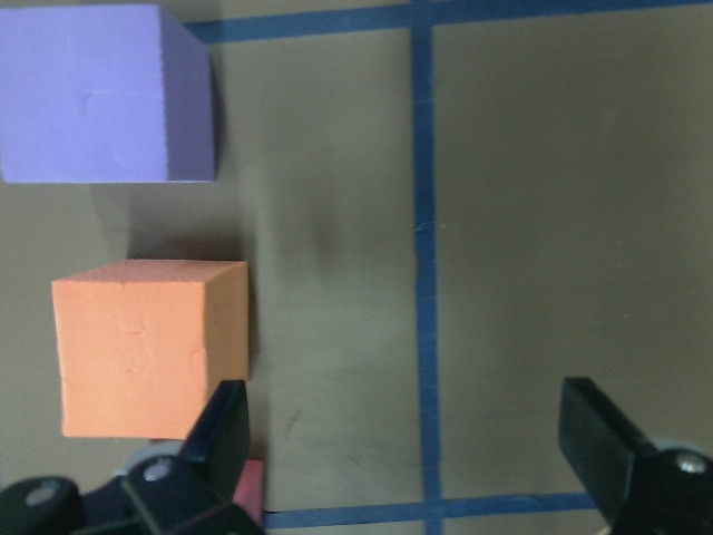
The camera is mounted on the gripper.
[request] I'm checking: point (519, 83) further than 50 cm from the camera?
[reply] No
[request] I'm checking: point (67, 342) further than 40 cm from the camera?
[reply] No
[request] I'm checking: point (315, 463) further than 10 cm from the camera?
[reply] Yes
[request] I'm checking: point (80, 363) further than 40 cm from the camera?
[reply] No
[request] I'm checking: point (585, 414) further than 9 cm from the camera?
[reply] Yes
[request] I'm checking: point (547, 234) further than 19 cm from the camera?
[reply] Yes
